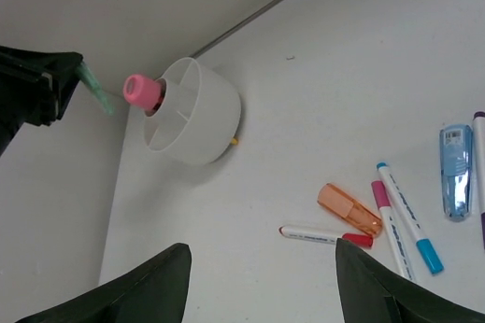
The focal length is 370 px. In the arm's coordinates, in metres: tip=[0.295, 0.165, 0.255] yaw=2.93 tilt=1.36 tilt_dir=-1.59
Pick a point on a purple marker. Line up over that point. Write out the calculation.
Purple marker: at (484, 159)
Where the gripper would land: (459, 305)
Gap right in the picture ≈ 0.049 m
Gap up in the picture ≈ 0.115 m
Picture right, in the arm's axes = (cos(yaw), sin(yaw)) = (cos(2.93), sin(2.93)) = (-0.978, 0.210)
Picture up, in the arm's axes = (-sin(yaw), cos(yaw)) = (-0.210, -0.978)
Move = gap right * picture right + gap up * picture up = 0.049 * (-0.978, 0.210) + 0.115 * (-0.210, -0.978) = (-0.072, -0.102) m
New position = tip + move = (0.295, 0.165) + (-0.072, -0.102) = (0.223, 0.063) m
Distance to move = sqrt((-0.072)^2 + (-0.102)^2) = 0.125 m
Lined up before the move (within 0.02 m)? 0.125 >= 0.02, so no
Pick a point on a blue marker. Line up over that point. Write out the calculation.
Blue marker: at (406, 212)
Where the gripper would land: (459, 305)
Gap right in the picture ≈ -0.028 m
Gap up in the picture ≈ 0.089 m
Picture right, in the arm's axes = (cos(yaw), sin(yaw)) = (cos(2.93), sin(2.93)) = (-0.978, 0.210)
Picture up, in the arm's axes = (-sin(yaw), cos(yaw)) = (-0.210, -0.978)
Move = gap right * picture right + gap up * picture up = -0.028 * (-0.978, 0.210) + 0.089 * (-0.210, -0.978) = (0.009, -0.093) m
New position = tip + move = (0.295, 0.165) + (0.009, -0.093) = (0.304, 0.072) m
Distance to move = sqrt(0.009^2 + (-0.093)^2) = 0.093 m
Lined up before the move (within 0.02 m)? 0.093 >= 0.02, so no
